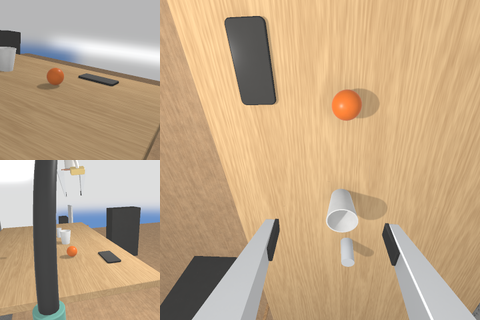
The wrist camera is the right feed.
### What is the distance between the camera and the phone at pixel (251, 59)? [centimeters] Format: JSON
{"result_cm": 35.1}

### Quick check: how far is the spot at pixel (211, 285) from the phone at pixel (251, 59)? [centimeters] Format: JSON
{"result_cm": 228.4}

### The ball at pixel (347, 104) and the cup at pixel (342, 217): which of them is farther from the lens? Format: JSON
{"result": "cup"}

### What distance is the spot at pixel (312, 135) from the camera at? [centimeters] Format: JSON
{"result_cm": 42.4}

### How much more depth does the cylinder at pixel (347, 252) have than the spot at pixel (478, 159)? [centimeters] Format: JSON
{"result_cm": 10.6}

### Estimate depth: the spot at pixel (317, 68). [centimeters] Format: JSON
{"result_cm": 35.8}

